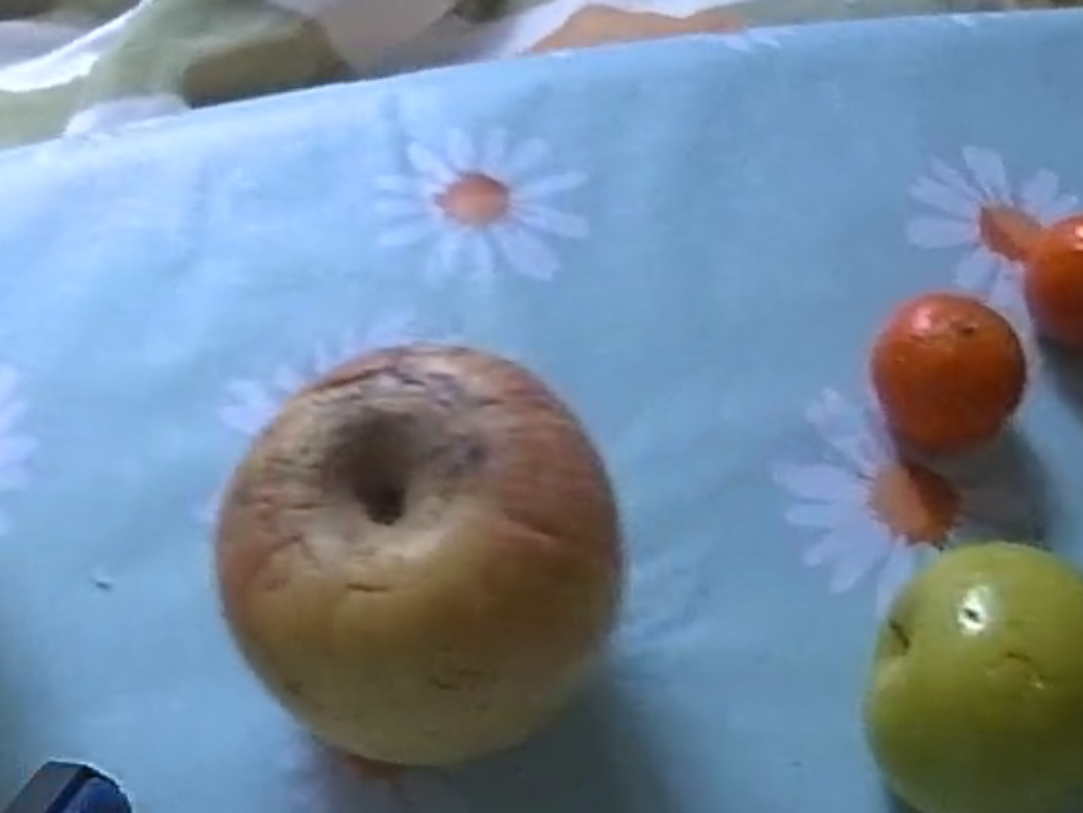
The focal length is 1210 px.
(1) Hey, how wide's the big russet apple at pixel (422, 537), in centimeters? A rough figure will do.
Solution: Around 7 cm, I'd say.
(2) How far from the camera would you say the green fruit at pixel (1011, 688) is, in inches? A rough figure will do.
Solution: Close to 8 in.
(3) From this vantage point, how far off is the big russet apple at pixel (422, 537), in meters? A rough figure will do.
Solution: Depth: 0.19 m.
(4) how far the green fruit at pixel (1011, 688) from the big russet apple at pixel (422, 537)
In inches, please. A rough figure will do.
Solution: That's roughly 4 in.
